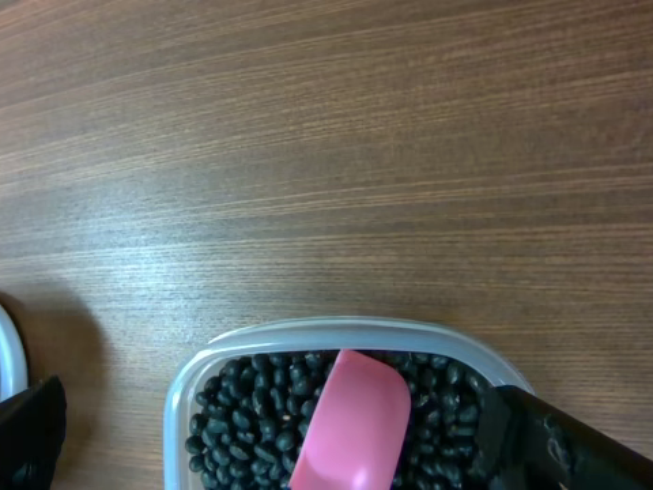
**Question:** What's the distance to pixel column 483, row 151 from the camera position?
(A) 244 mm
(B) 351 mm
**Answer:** A

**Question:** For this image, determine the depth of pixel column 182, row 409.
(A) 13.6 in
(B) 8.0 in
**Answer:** B

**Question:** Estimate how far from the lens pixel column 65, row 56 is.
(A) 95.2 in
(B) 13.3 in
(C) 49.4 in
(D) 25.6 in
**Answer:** B

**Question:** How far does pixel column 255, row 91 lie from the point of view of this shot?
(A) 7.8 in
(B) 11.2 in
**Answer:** B

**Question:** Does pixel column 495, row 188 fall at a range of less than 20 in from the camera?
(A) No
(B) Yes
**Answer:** B

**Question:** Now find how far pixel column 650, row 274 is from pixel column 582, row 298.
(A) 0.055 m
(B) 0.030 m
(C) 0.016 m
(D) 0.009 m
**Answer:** B

